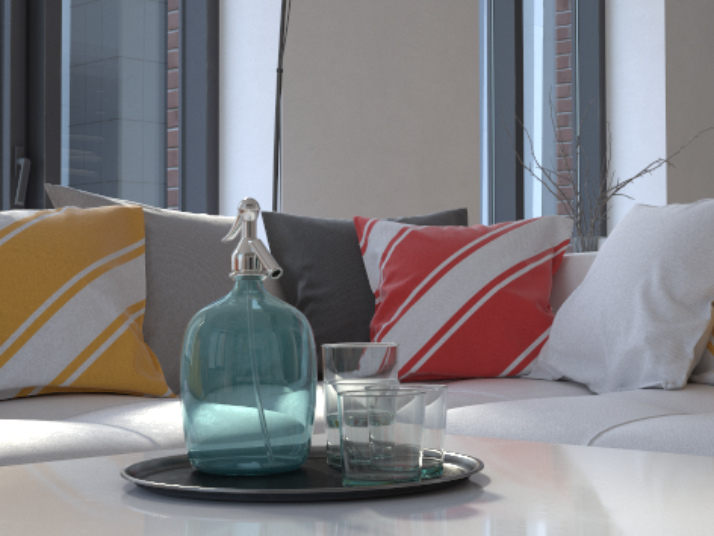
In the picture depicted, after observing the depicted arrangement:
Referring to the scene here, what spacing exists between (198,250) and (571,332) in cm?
81

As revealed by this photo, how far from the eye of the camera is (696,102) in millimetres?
6297

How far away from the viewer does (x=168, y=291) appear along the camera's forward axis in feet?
9.22

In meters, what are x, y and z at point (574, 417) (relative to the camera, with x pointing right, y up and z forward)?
(0.34, -0.24, 2.11)

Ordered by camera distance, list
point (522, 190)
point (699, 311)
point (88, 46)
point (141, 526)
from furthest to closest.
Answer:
point (522, 190), point (88, 46), point (699, 311), point (141, 526)

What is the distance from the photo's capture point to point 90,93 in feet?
15.0

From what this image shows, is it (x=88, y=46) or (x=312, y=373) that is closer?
(x=312, y=373)

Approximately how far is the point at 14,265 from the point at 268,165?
2.09 meters

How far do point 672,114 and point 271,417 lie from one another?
205 inches

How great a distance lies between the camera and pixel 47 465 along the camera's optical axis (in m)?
1.39

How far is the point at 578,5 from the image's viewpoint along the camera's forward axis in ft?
21.1

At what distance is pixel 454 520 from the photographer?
1.00 m

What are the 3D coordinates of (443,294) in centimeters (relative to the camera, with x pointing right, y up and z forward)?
(19, -6, 297)

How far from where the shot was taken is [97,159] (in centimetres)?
459

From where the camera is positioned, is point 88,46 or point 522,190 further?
point 522,190

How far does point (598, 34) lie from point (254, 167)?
2.40 m

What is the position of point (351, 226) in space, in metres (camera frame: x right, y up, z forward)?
(-0.01, 0.10, 3.30)

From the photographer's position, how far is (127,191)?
4674mm

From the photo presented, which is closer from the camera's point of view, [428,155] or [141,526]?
[141,526]

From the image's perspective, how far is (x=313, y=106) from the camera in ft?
15.2

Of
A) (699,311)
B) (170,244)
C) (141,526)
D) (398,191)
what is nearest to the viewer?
(141,526)

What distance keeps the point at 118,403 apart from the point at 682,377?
1.03 m

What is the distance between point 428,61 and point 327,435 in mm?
3835
